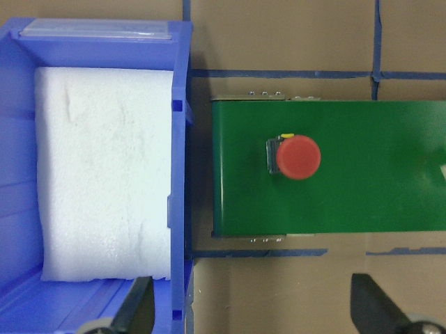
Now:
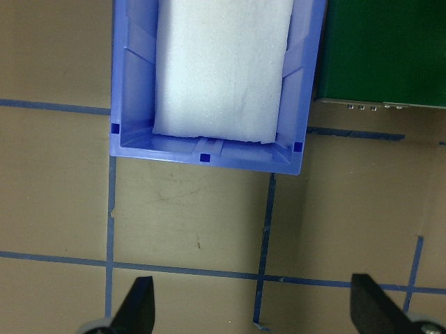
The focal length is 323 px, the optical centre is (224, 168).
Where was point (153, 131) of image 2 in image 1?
[42, 279]
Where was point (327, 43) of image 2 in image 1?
[214, 178]
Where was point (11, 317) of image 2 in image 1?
out of view
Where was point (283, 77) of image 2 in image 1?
hidden
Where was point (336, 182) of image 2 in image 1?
[261, 307]
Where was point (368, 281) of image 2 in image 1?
on the gripper
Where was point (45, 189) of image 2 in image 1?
out of view
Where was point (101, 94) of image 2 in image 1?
out of view
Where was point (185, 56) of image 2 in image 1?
[69, 196]
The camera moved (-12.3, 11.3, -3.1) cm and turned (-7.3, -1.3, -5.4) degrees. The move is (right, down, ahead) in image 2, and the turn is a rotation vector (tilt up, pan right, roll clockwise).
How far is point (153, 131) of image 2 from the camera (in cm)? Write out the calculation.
Same point in image 1: (42, 279)
Lens distortion: small
Corrected for the turn = (42, 279) rotated by (7.3, 1.3, 5.4) degrees = (50, 217)
Parallax in x = 50 - 153 = -103 px
Pixels from centre = 50 - 224 = -174 px
Depth = (focal length * move right - pixels from centre * move ahead) / parallax = (323 * (-12.3) - (-174) * (-3.1)) / (-103) = (-3972.9 - 539.4) / (-103) = -4512.3 / (-103) = 43.8 cm
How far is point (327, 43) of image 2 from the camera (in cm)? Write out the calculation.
Same point in image 1: (214, 178)
Lens distortion: small
Corrected for the turn = (214, 178) rotated by (7.3, 1.3, 5.4) degrees = (222, 136)
Parallax in x = 222 - 327 = -105 px
Pixels from centre = 222 - 224 = -2 px
Depth = (focal length * move right - pixels from centre * move ahead) / parallax = (323 * (-12.3) - (-2) * (-3.1)) / (-105) = (-3972.9 - 6.2) / (-105) = -3979.1 / (-105) = 37.9 cm
